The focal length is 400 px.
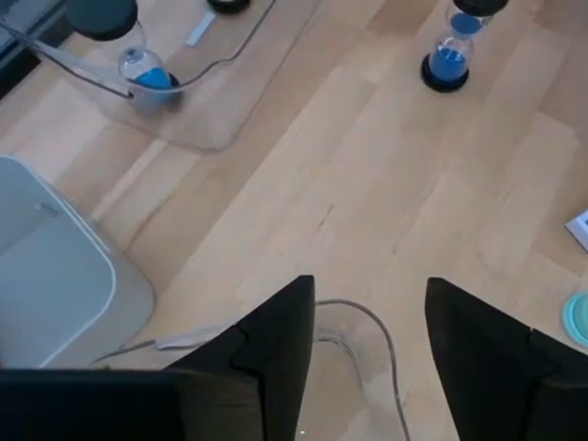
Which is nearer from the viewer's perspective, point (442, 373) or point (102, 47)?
point (442, 373)

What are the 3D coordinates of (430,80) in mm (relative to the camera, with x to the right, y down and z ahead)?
(130, -134, 367)

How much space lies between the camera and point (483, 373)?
7.0 cm

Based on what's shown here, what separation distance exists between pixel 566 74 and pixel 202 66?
1.176ft

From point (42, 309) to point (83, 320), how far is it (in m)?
0.034

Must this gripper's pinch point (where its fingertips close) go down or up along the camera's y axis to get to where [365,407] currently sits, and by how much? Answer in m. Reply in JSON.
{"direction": "down", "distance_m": 0.117}

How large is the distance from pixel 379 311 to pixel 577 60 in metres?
0.326

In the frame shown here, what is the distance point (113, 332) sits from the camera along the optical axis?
27.4 cm

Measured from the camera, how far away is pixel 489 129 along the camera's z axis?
0.353 m

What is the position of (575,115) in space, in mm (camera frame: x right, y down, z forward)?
(268, -100, 352)

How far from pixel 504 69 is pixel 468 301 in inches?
14.75

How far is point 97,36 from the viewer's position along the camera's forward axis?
0.928 feet

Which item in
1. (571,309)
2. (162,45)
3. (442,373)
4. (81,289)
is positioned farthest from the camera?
(162,45)

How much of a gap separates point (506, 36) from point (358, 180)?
22.7cm

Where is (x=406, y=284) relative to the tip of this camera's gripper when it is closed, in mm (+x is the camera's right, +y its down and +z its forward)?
(70, 32, 204)

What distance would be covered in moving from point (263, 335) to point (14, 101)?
42.7 cm

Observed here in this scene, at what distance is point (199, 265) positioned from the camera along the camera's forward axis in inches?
12.95

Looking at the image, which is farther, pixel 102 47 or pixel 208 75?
pixel 208 75

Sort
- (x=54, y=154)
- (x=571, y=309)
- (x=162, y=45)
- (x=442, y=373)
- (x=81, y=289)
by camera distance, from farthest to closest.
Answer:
1. (x=162, y=45)
2. (x=54, y=154)
3. (x=81, y=289)
4. (x=571, y=309)
5. (x=442, y=373)

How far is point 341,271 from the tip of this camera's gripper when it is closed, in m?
0.214

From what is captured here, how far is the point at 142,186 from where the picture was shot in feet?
1.164

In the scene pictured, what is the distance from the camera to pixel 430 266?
31.6 centimetres

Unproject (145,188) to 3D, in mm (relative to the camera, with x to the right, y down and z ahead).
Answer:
(-127, -28, 354)

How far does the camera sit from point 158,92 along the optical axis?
14.06 inches

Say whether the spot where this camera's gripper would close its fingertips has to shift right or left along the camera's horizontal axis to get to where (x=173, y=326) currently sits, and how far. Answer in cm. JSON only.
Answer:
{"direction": "left", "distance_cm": 11.3}

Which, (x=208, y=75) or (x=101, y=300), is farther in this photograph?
(x=208, y=75)

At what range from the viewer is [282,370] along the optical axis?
2.74 inches
